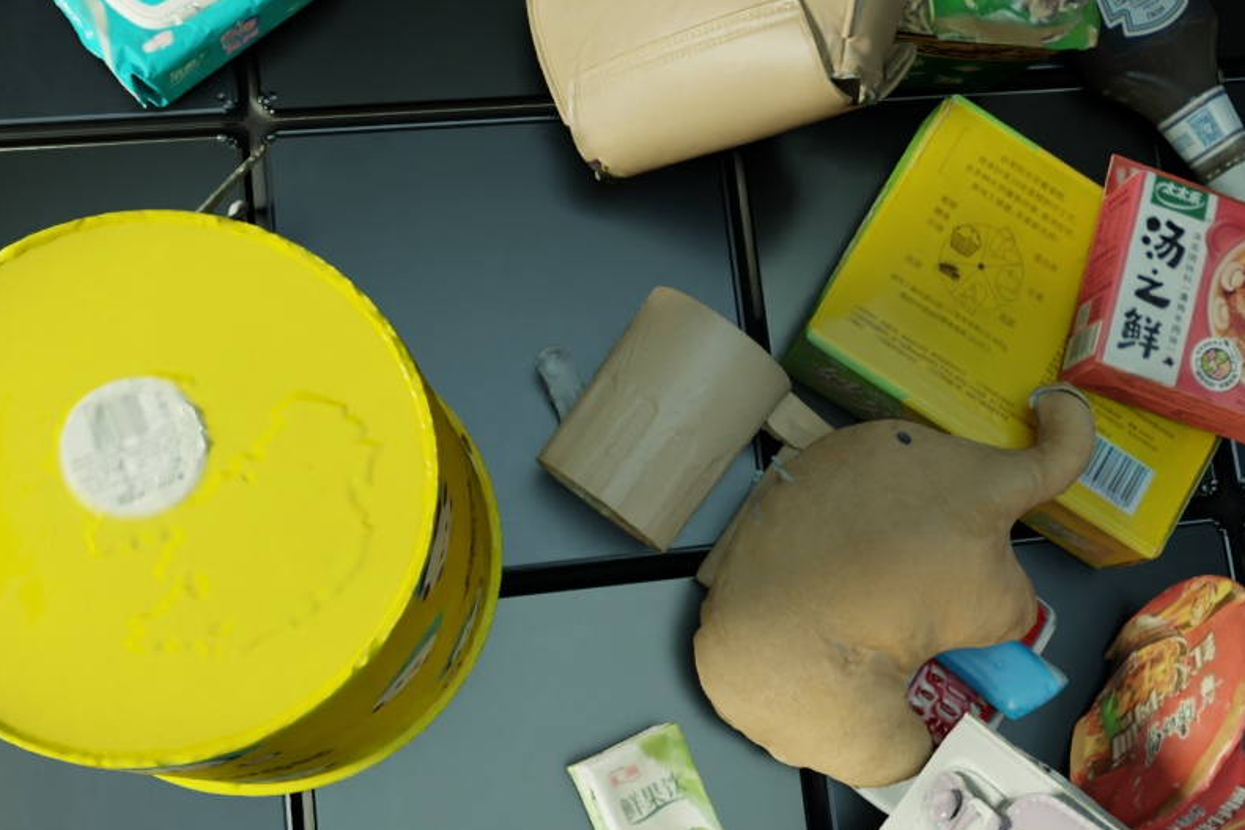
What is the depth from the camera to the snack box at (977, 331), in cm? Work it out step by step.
Edges: (857, 226), (1213, 454)
Actual size parallel to the image plane ≈ 21.9 cm
Size in pixels = √((1213 - 857)² + (454 - 226)²) = 423 px
Focal length ≈ 1440 px
Depth = focal length · actual size / size in pixels = 1440 · 21.9 / 423 = 74.6 cm
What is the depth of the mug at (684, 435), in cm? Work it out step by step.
Edges: (755, 341), (616, 526)
Actual size parallel to the image plane ≈ 11.4 cm
Size in pixels = √((755 - 616)² + (526 - 341)²) = 231 px
Depth = focal length · actual size / size in pixels = 1440 · 11.4 / 231 = 71.1 cm
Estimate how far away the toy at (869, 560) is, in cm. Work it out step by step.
Edges: (1060, 383), (794, 767)
Actual size parallel to the image plane ≈ 22.0 cm
Size in pixels = √((1060 - 794)² + (767 - 383)²) = 467 px
Depth = focal length · actual size / size in pixels = 1440 · 22.0 / 467 = 67.8 cm
